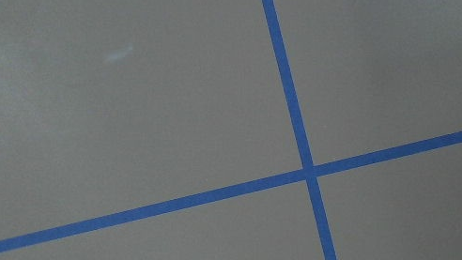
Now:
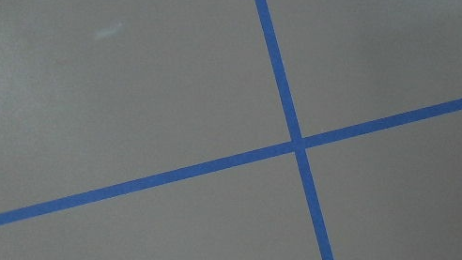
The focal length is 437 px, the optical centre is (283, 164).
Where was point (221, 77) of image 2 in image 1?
[232, 103]
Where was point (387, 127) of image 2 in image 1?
[399, 156]
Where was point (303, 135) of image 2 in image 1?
[315, 163]
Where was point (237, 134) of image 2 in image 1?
[248, 161]
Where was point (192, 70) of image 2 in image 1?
[204, 96]
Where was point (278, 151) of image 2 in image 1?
[289, 179]
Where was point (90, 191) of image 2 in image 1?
[99, 217]
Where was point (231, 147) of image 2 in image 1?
[242, 175]
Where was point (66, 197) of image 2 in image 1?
[75, 223]
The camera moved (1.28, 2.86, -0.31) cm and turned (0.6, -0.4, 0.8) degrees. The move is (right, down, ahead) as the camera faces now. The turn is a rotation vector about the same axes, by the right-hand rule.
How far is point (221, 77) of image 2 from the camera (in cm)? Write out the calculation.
In image 1: (232, 103)
Lens distortion: small
Without the rotation = (232, 103) rotated by (-0.6, 0.4, -0.8) degrees = (234, 108)
Parallax in y = 108 − 77 = 31 px
Pixels from centre = 108 − 164 = -56 px
Depth = (focal length × move down − pixels from centre × move ahead) ÷ parallax = (437 × 2.86 − (-56) × (-0.31)) ÷ 31 = (1249.82 − 17.36) ÷ 31 = 1232.46 ÷ 31 = 39.8 cm
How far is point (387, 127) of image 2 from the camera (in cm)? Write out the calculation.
In image 1: (399, 156)
Lens distortion: small
Without the rotation = (399, 156) rotated by (-0.6, 0.4, -0.8) degrees = (402, 159)
Parallax in y = 159 − 127 = 32 px
Pixels from centre = 159 − 164 = -5 px
Depth = (focal length × move down − pixels from centre × move ahead) ÷ parallax = (437 × 2.86 − (-5) × (-0.31)) ÷ 32 = (1249.82 − 1.55) ÷ 32 = 1248.27 ÷ 32 = 39.0 cm
